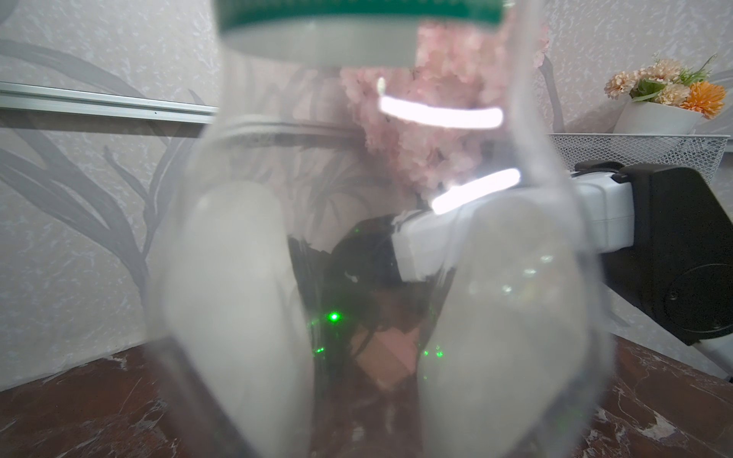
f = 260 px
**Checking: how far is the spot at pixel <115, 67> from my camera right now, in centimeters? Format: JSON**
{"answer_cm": 41}

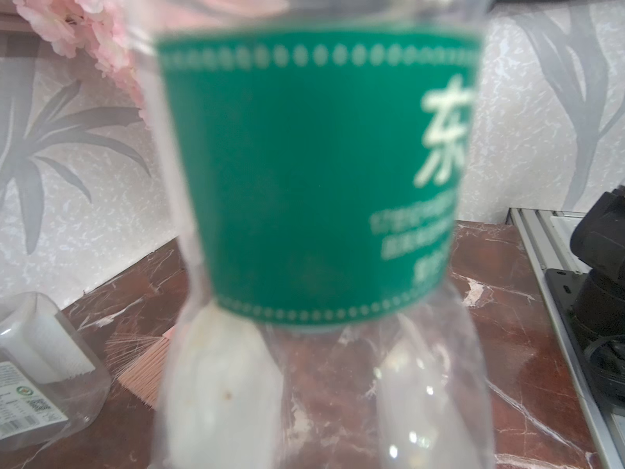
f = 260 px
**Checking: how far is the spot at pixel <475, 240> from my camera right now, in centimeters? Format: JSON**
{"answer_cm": 48}

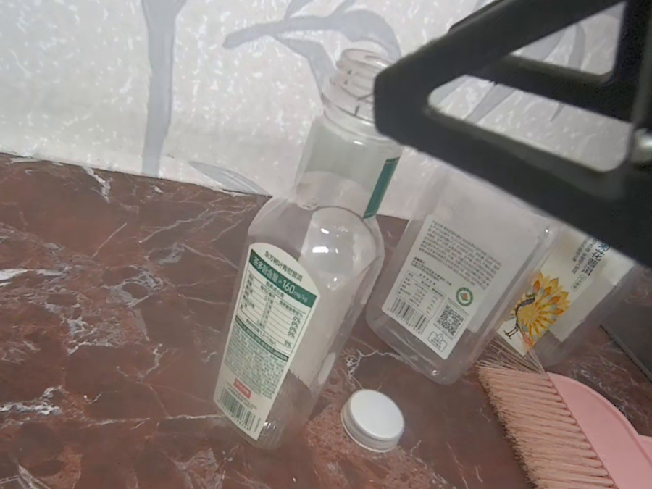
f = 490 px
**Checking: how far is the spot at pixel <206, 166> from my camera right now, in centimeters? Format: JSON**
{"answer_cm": 55}

